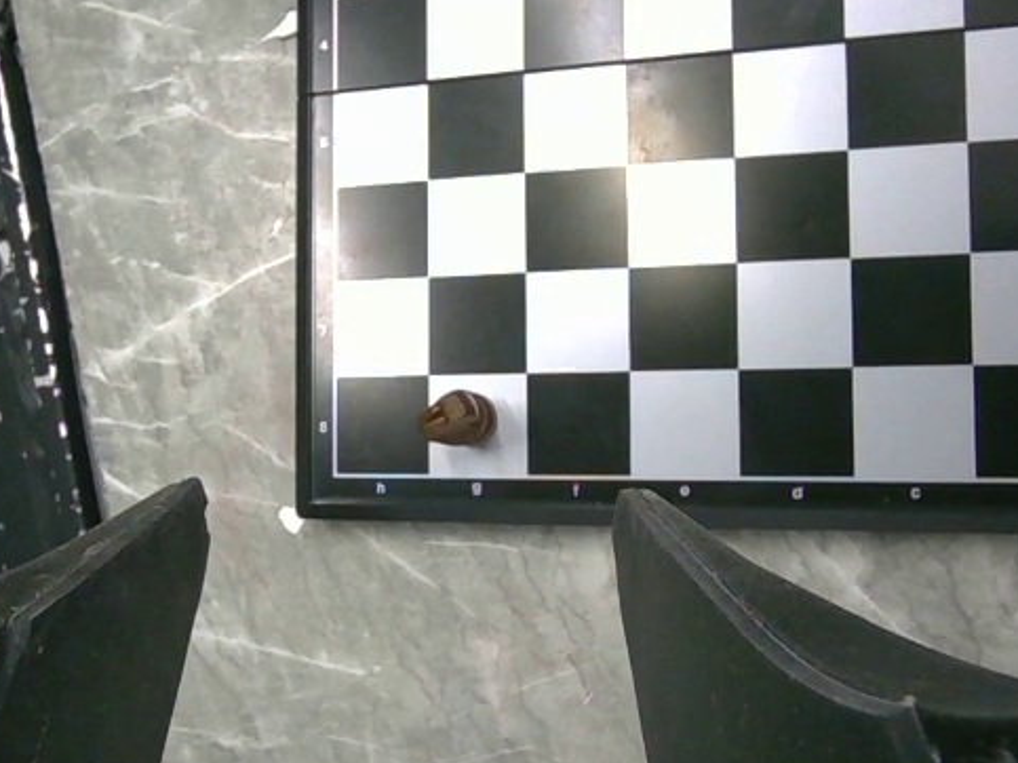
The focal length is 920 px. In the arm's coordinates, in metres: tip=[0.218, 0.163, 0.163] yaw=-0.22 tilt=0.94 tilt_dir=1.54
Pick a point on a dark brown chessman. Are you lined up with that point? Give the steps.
Dark brown chessman: pixel (458, 422)
Going straight down, the gripper lands at: (538, 477)
Error right in the image ≈ -0.017 m
Error up in the image ≈ 0.016 m
Image right, in the arm's axes = (cos(yaw), sin(yaw)) = (cos(-0.22), sin(-0.22)) = (0.976, -0.218)
Image up, in the arm's axes = (-sin(yaw), cos(yaw)) = (0.218, 0.976)
Move = error right * image right + error up * image up = -0.017 * (0.976, -0.218) + 0.016 * (0.218, 0.976) = (-0.013, 0.019) m
Goal = tip + move = (0.218, 0.163) + (-0.013, 0.019) = (0.205, 0.182) m
Length of the move = sqrt((-0.013)^2 + 0.019^2) = 0.023 m
Lined up (within 0.02 m)? 0.023 >= 0.02, so no
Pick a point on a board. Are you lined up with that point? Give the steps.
Board: pixel (799, 173)
Going straight down, the gripper lands at: (538, 477)
Error right in the image ≈ 0.078 m
Error up in the image ≈ 0.088 m
Image right, in the arm's axes = (cos(yaw), sin(yaw)) = (cos(-0.22), sin(-0.22)) = (0.976, -0.218)
Image up, in the arm's axes = (-sin(yaw), cos(yaw)) = (0.218, 0.976)
Move = error right * image right + error up * image up = 0.078 * (0.976, -0.218) + 0.088 * (0.218, 0.976) = (0.095, 0.069) m
Goal = tip + move = (0.218, 0.163) + (0.095, 0.069) = (0.313, 0.232) m
Length of the move = sqrt(0.095^2 + 0.069^2) = 0.117 m
Lined up (within 0.02 m)? 0.117 >= 0.02, so no
